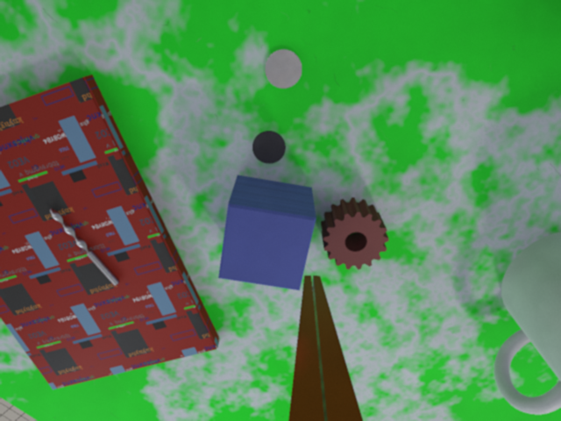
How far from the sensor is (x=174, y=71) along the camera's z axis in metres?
0.250

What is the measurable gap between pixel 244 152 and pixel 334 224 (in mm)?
72

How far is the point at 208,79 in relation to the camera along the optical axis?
0.827 ft

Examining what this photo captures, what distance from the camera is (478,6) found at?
23.4 cm

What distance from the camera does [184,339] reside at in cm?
31.8

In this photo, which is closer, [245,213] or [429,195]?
[245,213]

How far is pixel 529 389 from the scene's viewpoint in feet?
1.144

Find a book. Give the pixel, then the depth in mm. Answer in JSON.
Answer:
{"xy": [114, 221], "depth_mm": 278}

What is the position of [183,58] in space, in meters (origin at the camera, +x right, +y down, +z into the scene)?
(-0.056, -0.088, 0.247)

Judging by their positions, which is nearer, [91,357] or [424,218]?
[424,218]

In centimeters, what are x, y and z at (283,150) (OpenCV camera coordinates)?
(0.2, -3.7, 26.7)

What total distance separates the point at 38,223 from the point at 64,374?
0.434 feet

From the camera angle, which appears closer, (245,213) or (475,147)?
(245,213)

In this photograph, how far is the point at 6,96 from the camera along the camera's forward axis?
0.847ft

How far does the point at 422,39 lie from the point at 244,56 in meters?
0.101

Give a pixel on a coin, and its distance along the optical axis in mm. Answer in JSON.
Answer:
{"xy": [268, 146], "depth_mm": 266}

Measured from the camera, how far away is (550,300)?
0.256m

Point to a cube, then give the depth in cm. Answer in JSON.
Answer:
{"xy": [267, 232], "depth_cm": 23.8}

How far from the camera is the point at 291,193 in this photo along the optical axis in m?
0.262

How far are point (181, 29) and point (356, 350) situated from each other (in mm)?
258

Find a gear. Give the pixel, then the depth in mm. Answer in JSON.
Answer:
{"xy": [355, 243], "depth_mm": 281}
